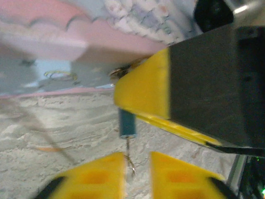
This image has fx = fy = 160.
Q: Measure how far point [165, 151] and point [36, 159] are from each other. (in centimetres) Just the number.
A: 13.1
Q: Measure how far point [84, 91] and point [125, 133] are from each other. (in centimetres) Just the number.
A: 5.9
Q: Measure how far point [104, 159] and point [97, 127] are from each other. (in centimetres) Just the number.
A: 6.1
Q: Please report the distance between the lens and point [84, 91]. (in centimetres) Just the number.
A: 13.6
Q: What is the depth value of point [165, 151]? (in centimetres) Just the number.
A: 18.6
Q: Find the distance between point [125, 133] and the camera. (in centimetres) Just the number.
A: 9.9
